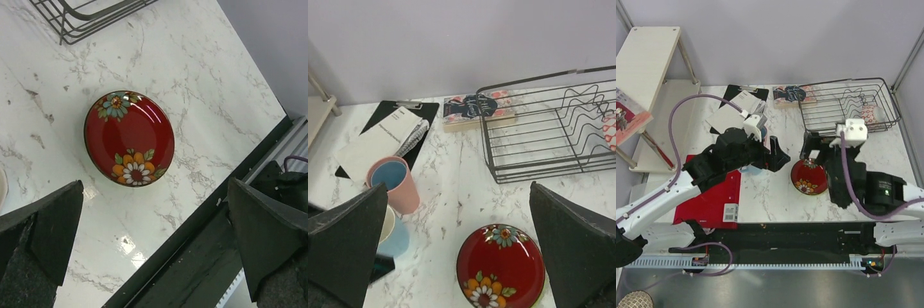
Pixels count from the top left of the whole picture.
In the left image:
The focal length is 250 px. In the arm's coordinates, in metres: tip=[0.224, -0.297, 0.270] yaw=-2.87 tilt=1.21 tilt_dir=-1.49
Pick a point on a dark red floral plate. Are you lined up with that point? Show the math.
Dark red floral plate: at (129, 137)
Where the gripper would land if lowered vertically: (78, 212)
Offset right in the picture ≈ 0.069 m
Offset up in the picture ≈ 0.121 m
Picture right, in the arm's axes = (cos(yaw), sin(yaw)) = (cos(-2.87), sin(-2.87)) = (-0.963, -0.268)
Picture up, in the arm's axes = (-sin(yaw), cos(yaw)) = (0.268, -0.963)
Move = offset right * picture right + offset up * picture up = 0.069 * (-0.963, -0.268) + 0.121 * (0.268, -0.963) = (-0.034, -0.135) m
Goal = tip + move = (0.224, -0.297) + (-0.034, -0.135) = (0.190, -0.432) m
Length of the move = sqrt((-0.034)^2 + (-0.135)^2) = 0.139 m
Lined up (within 0.02 m)? 0.139 >= 0.02, so no
